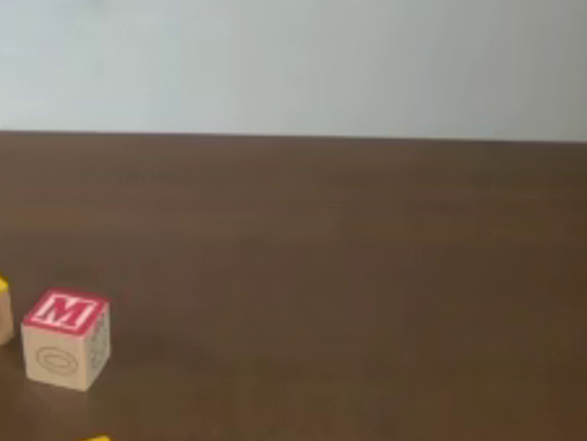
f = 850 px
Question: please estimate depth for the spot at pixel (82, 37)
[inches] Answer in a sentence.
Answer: In camera coordinates, the spot at pixel (82, 37) has a depth of 23.0 inches.

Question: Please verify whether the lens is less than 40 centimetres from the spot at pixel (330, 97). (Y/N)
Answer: N.

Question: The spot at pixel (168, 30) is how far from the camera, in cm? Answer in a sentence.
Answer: The spot at pixel (168, 30) sits 58.8 centimetres from the camera.

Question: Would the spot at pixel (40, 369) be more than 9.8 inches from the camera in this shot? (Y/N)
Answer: Y.

